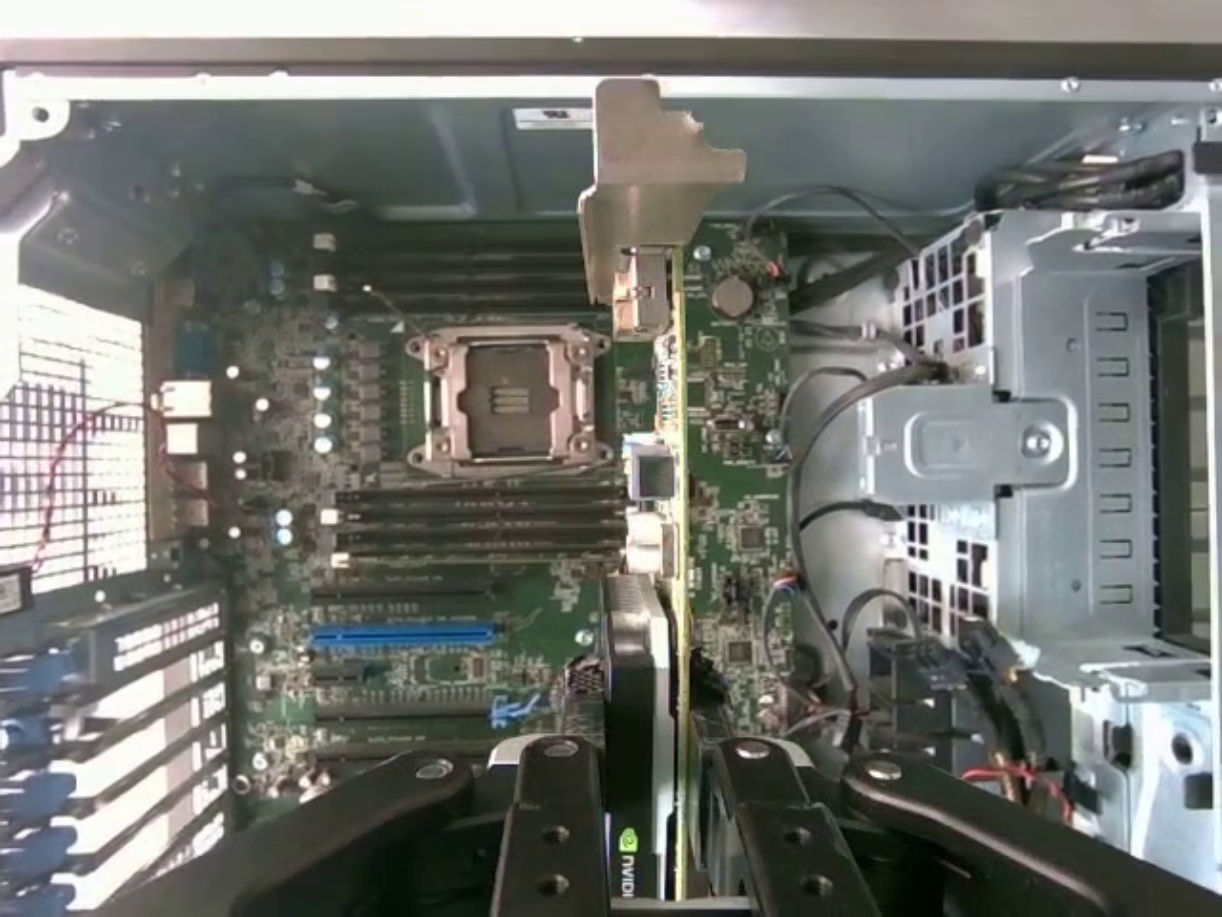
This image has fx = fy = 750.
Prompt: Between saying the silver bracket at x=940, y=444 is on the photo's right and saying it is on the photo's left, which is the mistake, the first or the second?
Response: the second

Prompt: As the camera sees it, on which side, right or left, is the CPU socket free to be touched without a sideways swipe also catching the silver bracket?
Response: left

